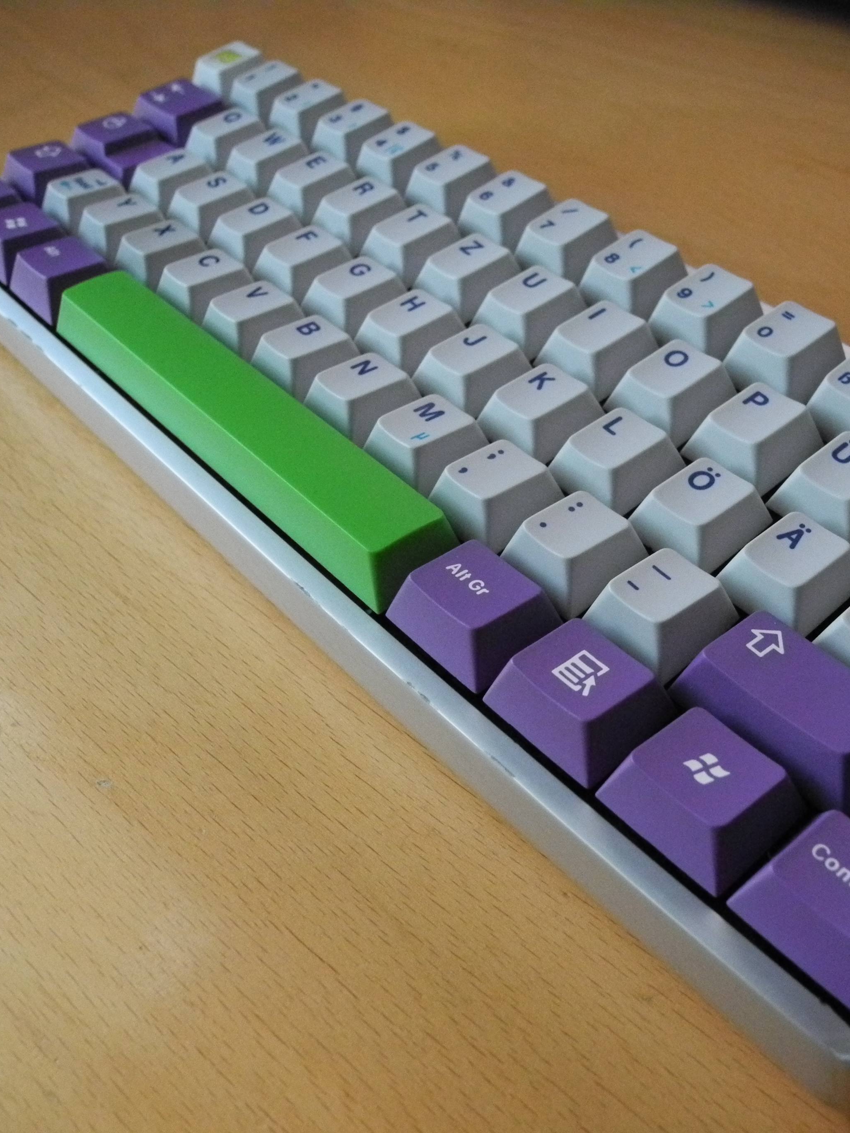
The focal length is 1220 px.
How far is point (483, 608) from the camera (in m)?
0.183
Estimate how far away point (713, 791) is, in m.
0.158
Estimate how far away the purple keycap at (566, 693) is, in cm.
17.4
